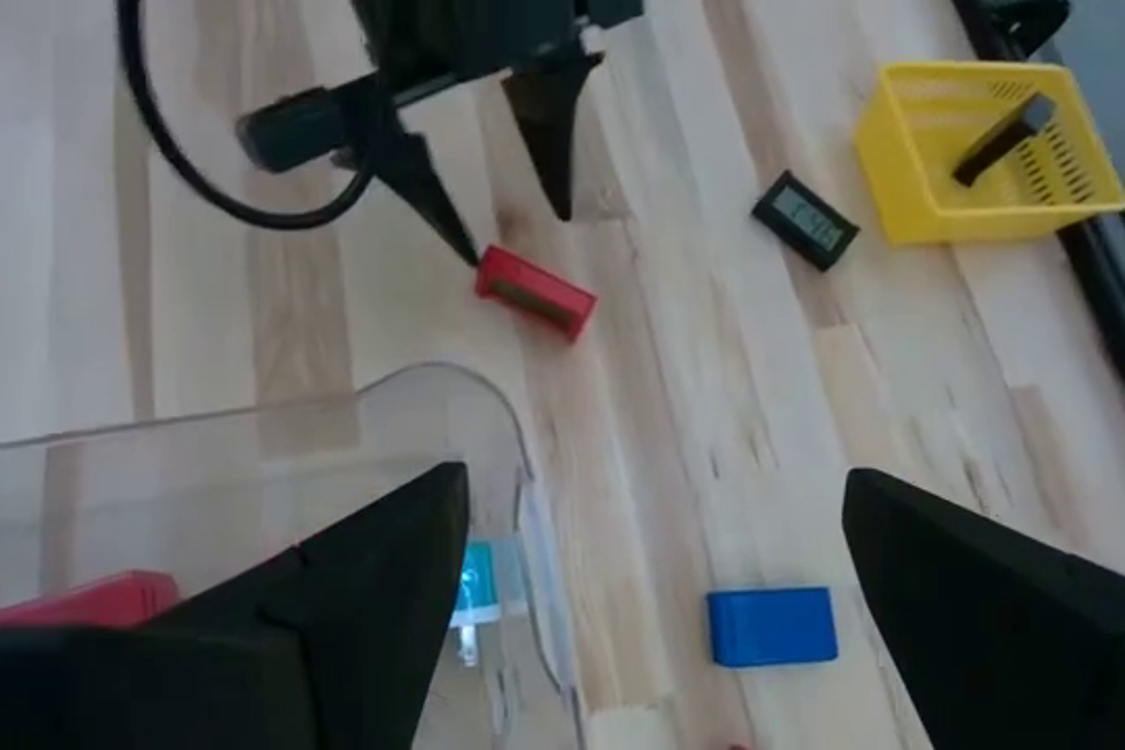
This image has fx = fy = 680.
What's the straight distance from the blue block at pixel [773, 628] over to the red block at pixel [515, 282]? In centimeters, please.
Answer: 21.6 centimetres
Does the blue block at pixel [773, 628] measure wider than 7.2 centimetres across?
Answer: no
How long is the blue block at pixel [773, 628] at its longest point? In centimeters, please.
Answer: 6.3 centimetres
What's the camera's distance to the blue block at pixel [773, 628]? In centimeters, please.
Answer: 33.3 centimetres
